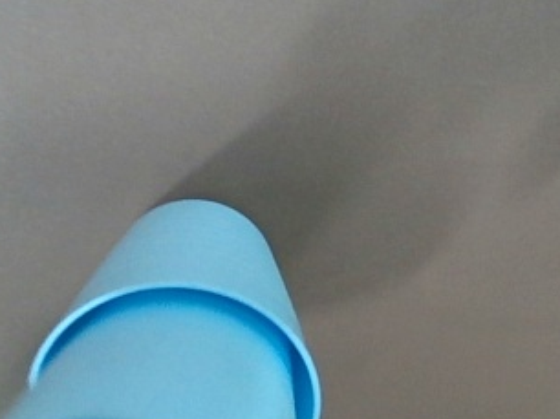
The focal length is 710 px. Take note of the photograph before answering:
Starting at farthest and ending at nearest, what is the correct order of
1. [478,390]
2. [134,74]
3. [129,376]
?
[478,390]
[134,74]
[129,376]

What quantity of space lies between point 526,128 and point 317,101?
72 mm

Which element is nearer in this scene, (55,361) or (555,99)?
(55,361)

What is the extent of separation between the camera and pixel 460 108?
0.767 ft

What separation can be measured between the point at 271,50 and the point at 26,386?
0.15 metres

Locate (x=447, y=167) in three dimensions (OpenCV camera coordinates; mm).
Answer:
(58, -14, 241)

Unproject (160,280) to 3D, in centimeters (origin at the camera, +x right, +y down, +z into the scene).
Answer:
(-2.7, 1.6, 16.3)

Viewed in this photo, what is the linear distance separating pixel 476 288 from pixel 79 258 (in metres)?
0.14

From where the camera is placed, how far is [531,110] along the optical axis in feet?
0.77

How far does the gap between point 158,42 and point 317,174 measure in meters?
0.07

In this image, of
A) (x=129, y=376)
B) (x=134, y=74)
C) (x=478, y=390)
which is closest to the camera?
(x=129, y=376)

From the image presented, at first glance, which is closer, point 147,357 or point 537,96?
point 147,357

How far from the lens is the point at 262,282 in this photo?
18.9 centimetres

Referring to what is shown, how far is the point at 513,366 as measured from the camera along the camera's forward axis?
272 mm

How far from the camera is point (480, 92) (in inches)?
9.13

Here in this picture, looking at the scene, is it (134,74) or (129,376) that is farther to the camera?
(134,74)

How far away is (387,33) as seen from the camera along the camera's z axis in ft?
0.73

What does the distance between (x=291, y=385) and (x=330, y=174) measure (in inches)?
3.34

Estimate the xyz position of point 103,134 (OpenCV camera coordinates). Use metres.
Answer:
(-0.057, -0.024, 0.233)

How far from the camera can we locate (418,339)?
10.47 inches

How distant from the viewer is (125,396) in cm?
13.0

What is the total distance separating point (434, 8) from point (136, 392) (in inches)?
6.01

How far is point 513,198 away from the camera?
246mm
